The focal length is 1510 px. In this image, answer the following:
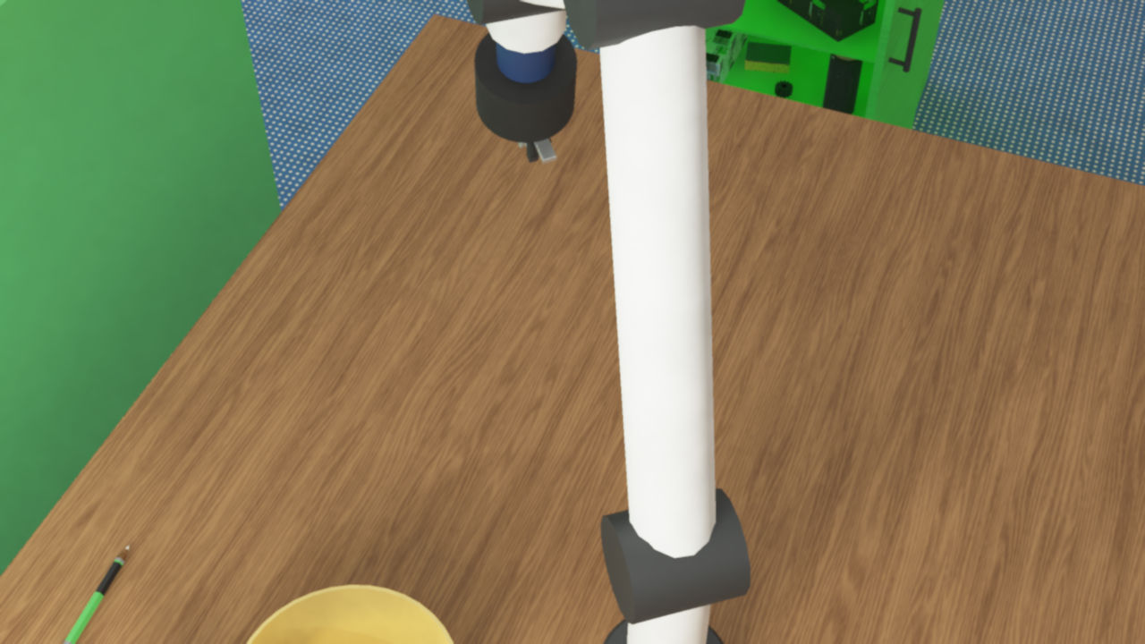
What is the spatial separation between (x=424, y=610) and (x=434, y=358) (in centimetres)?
35.6

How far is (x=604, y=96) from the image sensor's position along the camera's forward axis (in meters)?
0.879

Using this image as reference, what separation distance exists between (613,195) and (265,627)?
1.547 ft

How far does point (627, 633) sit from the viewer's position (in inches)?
47.92

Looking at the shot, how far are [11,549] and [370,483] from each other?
2.250ft

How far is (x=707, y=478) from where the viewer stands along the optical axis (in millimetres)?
1024

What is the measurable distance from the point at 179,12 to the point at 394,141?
37.0 cm

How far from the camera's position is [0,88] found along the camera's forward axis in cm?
156.8

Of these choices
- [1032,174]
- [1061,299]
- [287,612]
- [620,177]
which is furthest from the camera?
[1032,174]

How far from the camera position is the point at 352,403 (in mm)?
1426

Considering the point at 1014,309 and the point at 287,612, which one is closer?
the point at 287,612

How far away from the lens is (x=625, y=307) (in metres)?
0.947

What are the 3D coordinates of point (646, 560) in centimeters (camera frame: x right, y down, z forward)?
(5.1, 16.5, 104.6)

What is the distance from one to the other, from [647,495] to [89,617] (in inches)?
20.77

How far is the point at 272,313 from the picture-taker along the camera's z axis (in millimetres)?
1505

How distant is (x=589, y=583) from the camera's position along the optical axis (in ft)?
4.234

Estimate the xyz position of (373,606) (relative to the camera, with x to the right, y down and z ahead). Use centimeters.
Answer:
(-15.7, 22.5, 119.3)

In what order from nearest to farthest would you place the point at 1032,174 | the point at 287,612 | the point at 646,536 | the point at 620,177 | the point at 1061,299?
the point at 620,177, the point at 646,536, the point at 287,612, the point at 1061,299, the point at 1032,174

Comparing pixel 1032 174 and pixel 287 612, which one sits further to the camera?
pixel 1032 174

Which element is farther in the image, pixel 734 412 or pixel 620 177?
pixel 734 412

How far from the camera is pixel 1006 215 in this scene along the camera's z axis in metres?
1.603

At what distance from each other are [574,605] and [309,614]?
0.748 ft

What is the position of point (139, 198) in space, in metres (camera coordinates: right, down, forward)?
(-0.538, -0.154, 1.873)
